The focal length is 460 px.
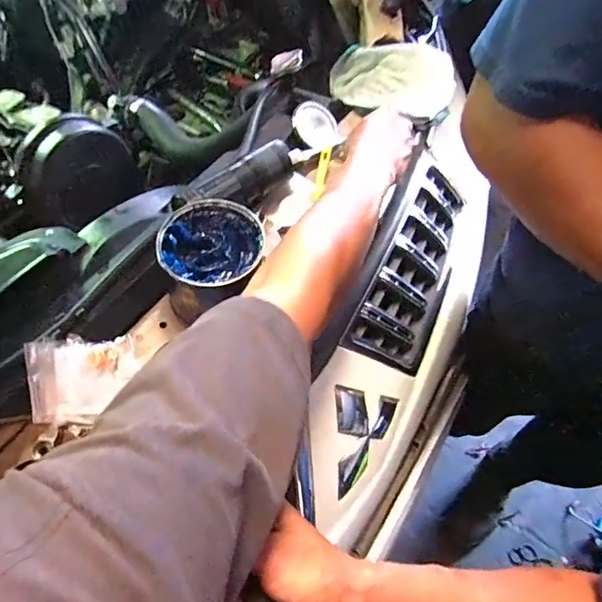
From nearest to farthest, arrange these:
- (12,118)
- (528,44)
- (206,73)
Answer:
(528,44)
(12,118)
(206,73)

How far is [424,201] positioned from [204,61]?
1.955ft

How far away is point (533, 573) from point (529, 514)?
1.17 meters

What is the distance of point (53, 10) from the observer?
79.3cm

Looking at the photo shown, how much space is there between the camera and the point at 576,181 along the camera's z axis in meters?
0.39

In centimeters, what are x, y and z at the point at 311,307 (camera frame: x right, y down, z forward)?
(0.7, 0.5, 34.8)

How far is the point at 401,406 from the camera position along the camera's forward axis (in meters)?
0.64

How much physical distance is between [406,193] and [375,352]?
0.759 ft

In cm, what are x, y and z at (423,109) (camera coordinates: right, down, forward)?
(17.8, -28.1, 69.9)

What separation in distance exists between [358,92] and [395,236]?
250 mm

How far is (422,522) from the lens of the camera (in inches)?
51.27

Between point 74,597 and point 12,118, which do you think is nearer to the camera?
point 74,597

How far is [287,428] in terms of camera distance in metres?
0.28

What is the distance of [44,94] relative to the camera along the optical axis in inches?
38.90

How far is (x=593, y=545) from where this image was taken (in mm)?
1290

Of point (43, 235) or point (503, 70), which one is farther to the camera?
point (43, 235)

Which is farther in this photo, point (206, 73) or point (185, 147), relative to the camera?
point (206, 73)

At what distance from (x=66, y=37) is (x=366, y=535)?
950 millimetres

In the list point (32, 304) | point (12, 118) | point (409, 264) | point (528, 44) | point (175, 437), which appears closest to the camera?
point (175, 437)

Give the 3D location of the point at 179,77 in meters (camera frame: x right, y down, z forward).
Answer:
(-0.266, -0.485, 0.993)

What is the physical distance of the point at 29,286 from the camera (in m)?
0.46

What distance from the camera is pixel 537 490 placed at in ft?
4.56

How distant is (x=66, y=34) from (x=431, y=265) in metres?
0.76
